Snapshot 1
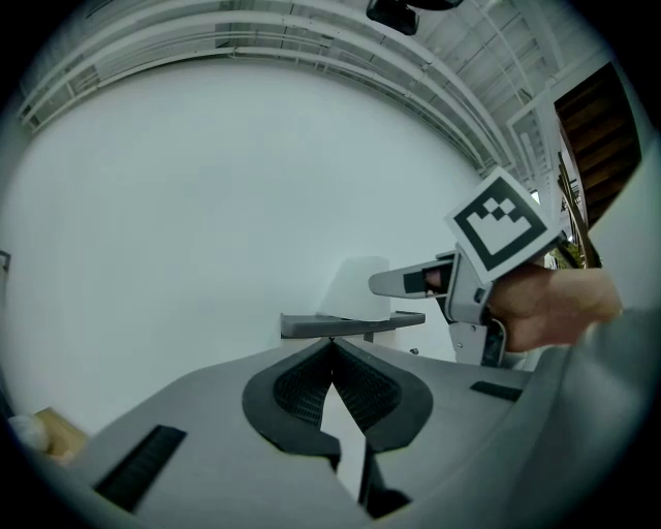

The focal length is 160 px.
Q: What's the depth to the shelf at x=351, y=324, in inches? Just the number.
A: 10.7
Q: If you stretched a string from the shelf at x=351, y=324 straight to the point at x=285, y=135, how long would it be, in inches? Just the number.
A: 24.2
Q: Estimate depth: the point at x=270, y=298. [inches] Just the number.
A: 12.5
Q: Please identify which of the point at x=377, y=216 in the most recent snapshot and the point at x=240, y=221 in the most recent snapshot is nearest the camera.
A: point at x=240, y=221 in the most recent snapshot
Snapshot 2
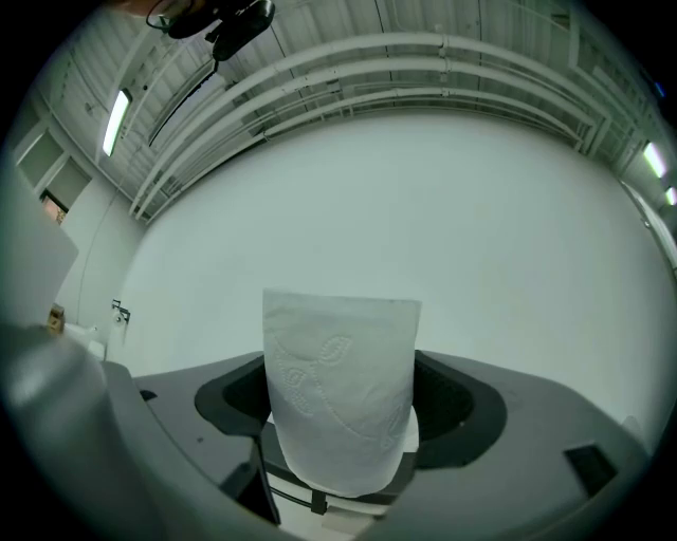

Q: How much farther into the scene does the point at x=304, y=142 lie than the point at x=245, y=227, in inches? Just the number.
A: 11.6
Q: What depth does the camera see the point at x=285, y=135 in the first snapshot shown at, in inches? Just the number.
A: 17.5
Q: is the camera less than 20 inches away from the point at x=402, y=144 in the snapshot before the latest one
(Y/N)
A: N
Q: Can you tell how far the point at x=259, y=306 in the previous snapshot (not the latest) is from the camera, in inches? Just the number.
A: 12.0
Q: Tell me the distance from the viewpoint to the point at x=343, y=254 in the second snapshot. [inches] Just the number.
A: 15.1
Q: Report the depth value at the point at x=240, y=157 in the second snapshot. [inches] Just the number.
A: 45.5
